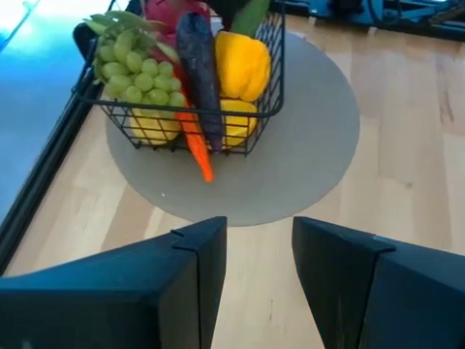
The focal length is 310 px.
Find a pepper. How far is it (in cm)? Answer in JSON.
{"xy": [242, 53], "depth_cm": 37.3}
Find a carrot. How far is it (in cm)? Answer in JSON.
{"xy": [188, 125], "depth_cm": 38.6}
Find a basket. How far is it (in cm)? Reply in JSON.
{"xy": [145, 121], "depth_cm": 37.6}
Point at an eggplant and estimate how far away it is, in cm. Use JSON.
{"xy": [195, 35], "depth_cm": 36.6}
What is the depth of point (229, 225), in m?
0.399
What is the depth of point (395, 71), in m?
0.533
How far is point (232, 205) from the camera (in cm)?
41.2
